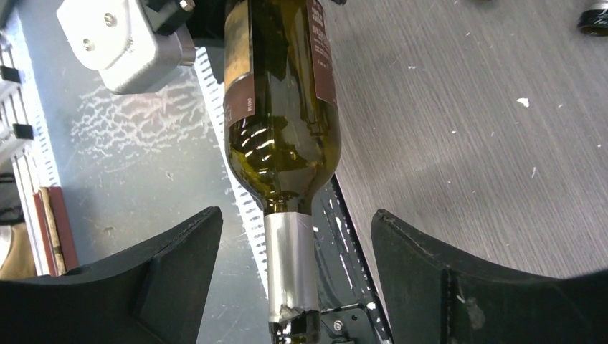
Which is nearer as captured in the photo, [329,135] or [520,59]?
[329,135]

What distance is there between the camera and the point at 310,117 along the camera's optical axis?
0.570 feet

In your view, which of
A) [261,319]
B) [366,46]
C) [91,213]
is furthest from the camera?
[91,213]

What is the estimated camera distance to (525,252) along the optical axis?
0.281 metres

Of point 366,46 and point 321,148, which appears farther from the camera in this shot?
point 366,46

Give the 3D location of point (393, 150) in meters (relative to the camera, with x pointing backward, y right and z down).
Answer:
(-0.325, 0.098, -0.026)

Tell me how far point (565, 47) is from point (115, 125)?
0.561m

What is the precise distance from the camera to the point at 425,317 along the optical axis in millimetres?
85

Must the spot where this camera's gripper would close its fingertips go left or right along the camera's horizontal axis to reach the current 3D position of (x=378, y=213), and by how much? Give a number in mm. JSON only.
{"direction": "right", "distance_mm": 38}

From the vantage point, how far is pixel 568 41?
267mm

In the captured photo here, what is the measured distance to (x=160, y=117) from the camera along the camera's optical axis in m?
0.444

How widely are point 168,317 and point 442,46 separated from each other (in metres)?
0.328

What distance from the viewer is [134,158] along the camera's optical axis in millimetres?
465

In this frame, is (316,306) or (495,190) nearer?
(316,306)

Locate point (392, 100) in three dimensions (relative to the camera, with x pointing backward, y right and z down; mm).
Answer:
(-325, 97, -79)

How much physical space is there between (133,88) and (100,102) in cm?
43.8

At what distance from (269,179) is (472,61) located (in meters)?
0.248

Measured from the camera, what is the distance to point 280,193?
0.556 ft

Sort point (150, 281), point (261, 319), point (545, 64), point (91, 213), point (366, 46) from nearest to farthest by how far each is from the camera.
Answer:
point (150, 281) → point (545, 64) → point (366, 46) → point (261, 319) → point (91, 213)

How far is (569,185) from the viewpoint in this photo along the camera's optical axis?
0.879ft

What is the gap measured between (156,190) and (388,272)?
1.344 ft

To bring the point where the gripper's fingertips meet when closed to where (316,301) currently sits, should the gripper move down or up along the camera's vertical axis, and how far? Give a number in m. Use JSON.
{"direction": "down", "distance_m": 0.048}

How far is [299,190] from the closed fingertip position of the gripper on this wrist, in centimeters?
2.4

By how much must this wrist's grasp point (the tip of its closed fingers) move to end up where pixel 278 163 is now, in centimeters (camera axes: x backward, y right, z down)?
(-1.9, -0.9, -2.5)

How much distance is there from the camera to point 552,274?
0.896 feet

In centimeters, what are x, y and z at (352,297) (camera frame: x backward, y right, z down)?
(-34.4, 5.8, 13.6)

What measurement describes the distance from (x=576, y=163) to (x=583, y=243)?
0.228 feet
